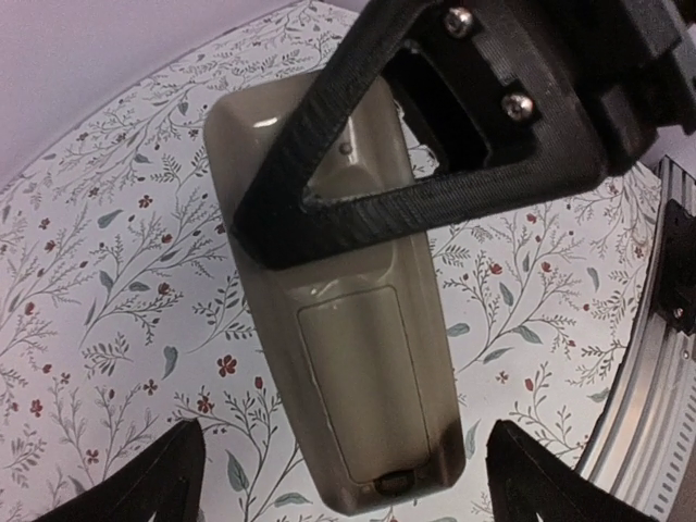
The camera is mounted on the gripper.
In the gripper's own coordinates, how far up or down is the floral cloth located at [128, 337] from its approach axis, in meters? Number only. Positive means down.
0.094
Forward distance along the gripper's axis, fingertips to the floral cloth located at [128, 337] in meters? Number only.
0.159
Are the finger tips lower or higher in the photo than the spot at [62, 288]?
lower
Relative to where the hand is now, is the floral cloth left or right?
left
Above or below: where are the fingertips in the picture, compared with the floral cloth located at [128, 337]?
below
